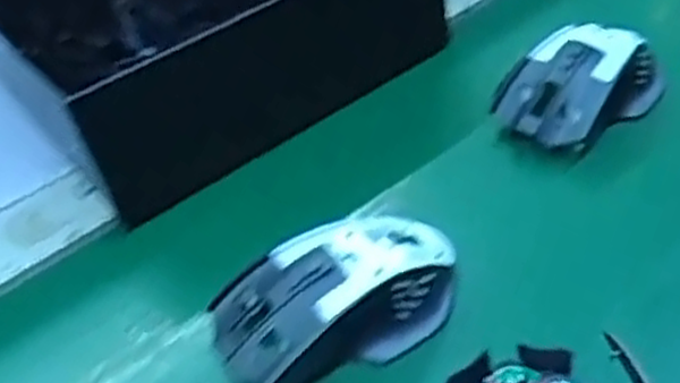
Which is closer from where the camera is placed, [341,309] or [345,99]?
[341,309]

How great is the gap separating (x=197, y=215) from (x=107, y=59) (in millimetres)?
139

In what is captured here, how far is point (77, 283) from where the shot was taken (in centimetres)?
46.1

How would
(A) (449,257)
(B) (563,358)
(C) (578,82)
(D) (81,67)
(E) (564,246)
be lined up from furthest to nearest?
(D) (81,67)
(E) (564,246)
(C) (578,82)
(A) (449,257)
(B) (563,358)

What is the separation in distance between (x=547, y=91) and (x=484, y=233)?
0.308ft

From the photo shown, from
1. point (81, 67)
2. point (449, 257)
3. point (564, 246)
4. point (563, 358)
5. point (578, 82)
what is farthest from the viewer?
point (81, 67)

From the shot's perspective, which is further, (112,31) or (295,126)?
(112,31)

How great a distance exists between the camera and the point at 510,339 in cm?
52.0

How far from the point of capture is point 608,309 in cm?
52.3

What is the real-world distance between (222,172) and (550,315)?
216 millimetres

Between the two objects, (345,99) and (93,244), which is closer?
(93,244)

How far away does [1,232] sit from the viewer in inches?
18.89

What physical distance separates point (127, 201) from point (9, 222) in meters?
0.07

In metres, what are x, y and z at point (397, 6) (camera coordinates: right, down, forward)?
(0.035, -0.110, 0.508)

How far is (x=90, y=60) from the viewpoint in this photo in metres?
0.56

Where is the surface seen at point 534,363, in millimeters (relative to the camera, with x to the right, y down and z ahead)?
(84, 74, 364)

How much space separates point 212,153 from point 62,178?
0.09m

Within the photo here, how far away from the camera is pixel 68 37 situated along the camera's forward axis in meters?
0.56

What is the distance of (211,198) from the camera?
1.605 ft

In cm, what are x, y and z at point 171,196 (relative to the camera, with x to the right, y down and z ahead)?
(-8.9, 0.3, 48.0)

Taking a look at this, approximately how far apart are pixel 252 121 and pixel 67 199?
10.7 cm

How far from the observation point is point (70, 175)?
19.78 inches

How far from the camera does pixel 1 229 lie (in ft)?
1.58
